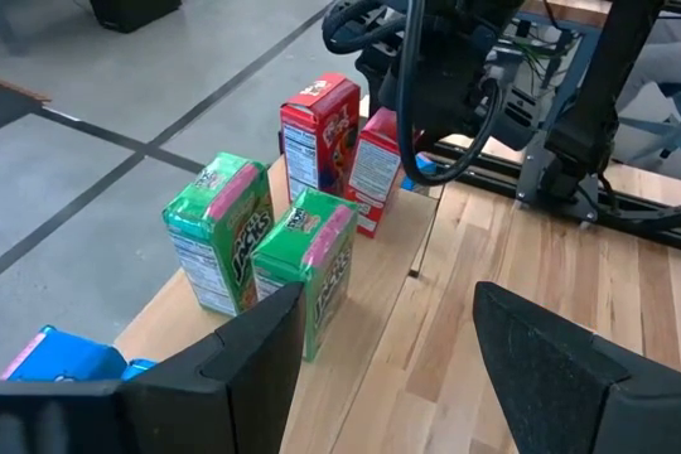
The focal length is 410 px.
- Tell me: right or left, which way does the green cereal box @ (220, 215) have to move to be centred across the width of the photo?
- right
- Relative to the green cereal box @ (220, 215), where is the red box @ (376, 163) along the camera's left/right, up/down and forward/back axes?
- 10.6cm to the right / 4.7cm up / 7.7cm forward
